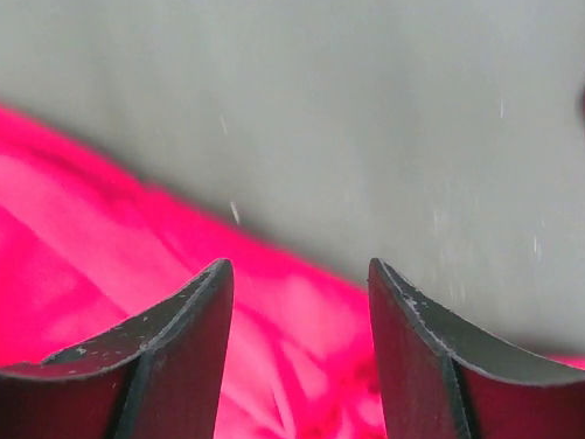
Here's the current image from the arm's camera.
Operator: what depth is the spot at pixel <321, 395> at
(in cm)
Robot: 26.1
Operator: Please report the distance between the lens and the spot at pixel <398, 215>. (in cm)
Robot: 27.0
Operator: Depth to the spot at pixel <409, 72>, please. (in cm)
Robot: 26.1
